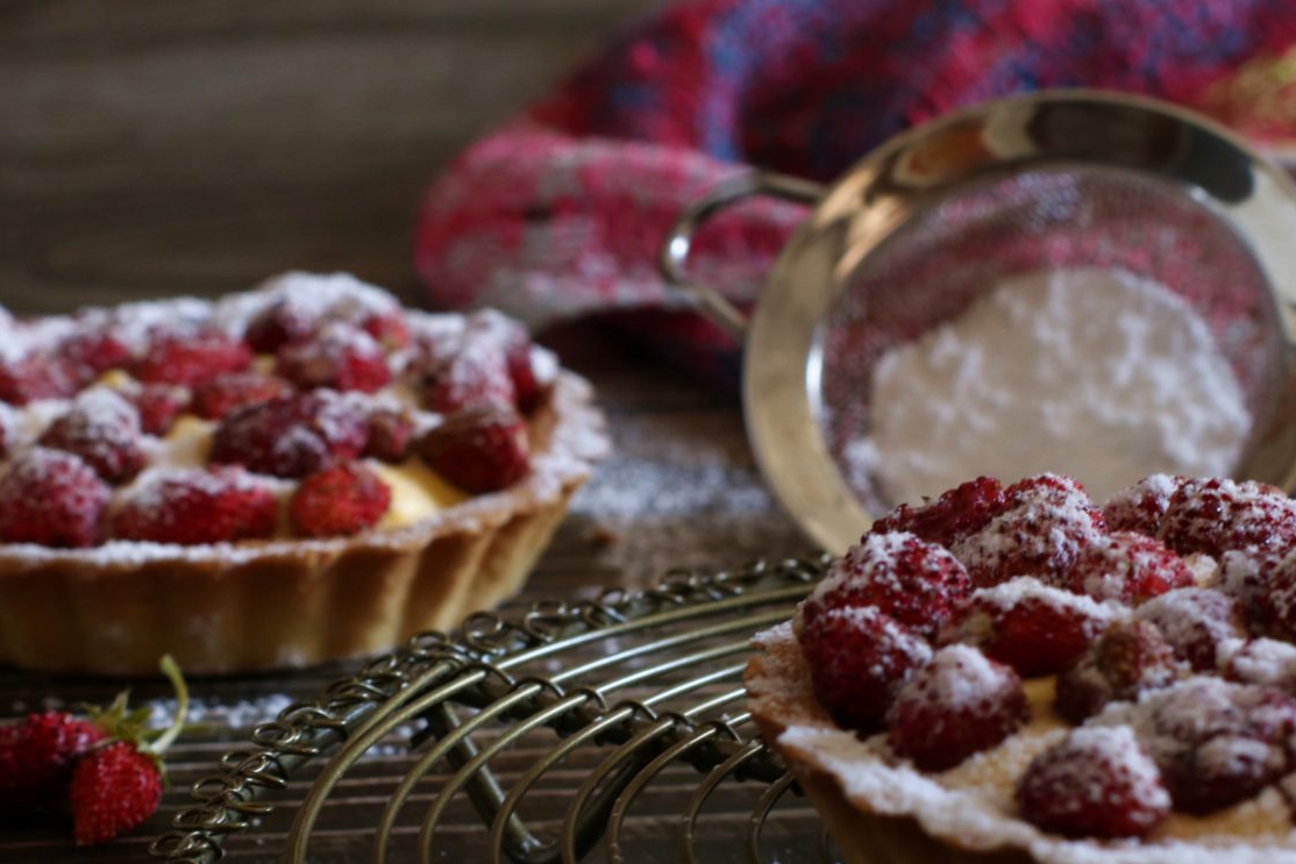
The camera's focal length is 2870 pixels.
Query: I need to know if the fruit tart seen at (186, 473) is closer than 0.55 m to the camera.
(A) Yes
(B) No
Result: (A) Yes
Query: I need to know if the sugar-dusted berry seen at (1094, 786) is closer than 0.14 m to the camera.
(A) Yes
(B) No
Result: (B) No
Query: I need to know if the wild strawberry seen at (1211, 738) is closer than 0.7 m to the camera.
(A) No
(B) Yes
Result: (B) Yes
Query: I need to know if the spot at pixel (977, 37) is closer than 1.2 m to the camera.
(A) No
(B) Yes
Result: (B) Yes
